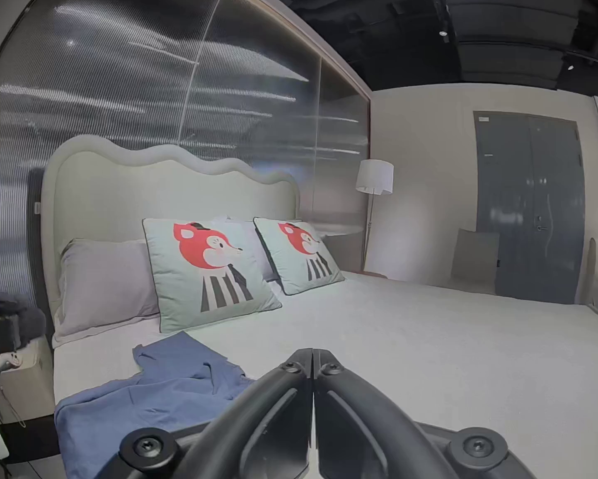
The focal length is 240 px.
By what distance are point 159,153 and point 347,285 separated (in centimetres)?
112.1

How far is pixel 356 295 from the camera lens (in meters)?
0.983

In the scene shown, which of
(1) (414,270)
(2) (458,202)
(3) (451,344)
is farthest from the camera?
(1) (414,270)

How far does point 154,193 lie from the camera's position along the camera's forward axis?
929 mm

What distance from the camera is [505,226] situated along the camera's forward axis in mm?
1921

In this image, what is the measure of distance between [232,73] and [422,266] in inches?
104.18

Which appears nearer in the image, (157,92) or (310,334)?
(310,334)

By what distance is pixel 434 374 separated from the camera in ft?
1.299

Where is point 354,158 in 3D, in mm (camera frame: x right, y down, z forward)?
(637, -957, 2607)

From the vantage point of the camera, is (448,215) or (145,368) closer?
(145,368)

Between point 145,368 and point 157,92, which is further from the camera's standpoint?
point 157,92

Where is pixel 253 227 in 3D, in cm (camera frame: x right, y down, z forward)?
(-22.3, -6.0, 115.0)

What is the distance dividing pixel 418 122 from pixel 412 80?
0.674 metres

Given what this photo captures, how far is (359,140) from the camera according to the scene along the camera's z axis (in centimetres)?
268.0

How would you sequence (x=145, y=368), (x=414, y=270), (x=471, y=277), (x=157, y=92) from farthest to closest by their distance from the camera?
1. (x=414, y=270)
2. (x=471, y=277)
3. (x=157, y=92)
4. (x=145, y=368)

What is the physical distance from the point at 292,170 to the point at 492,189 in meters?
2.199

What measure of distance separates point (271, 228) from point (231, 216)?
0.976 feet

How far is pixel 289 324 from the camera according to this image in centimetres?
68.6

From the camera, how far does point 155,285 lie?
0.613 metres

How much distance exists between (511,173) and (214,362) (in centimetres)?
306.4

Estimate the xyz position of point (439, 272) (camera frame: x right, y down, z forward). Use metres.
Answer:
(1.615, 0.370, 2.378)

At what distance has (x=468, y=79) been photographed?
196.1cm

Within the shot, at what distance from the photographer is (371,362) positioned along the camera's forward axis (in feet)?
1.548
